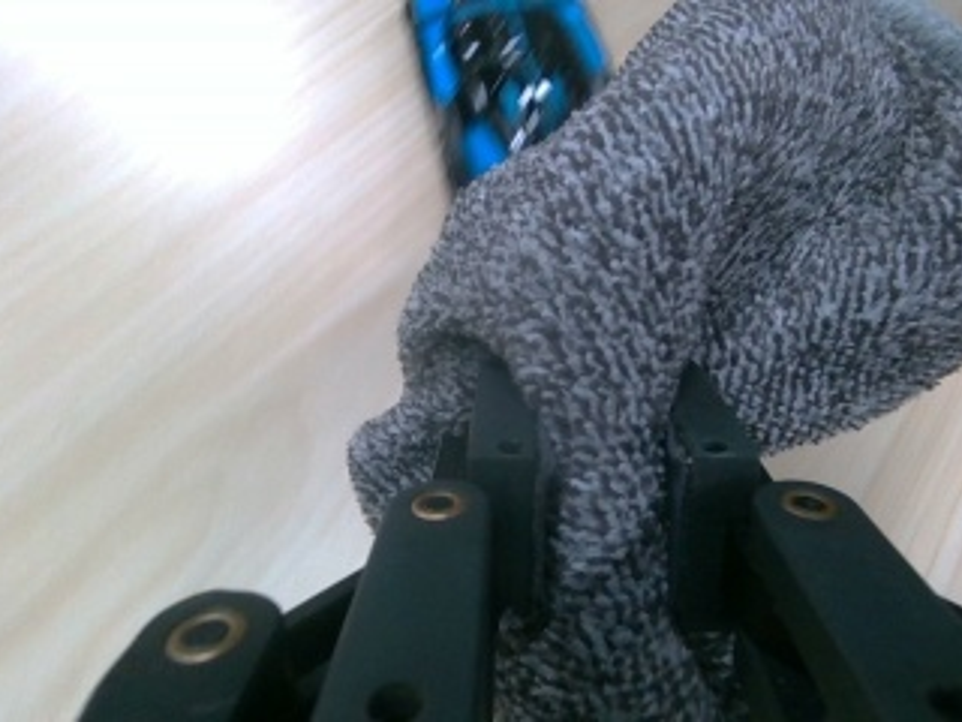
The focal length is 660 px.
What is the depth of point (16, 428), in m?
0.191
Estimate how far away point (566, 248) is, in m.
0.087
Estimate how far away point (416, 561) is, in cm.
6.2
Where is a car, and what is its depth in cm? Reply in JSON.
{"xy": [512, 55], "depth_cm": 21.5}
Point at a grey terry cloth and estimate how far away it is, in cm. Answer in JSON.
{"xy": [804, 212], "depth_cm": 10.0}
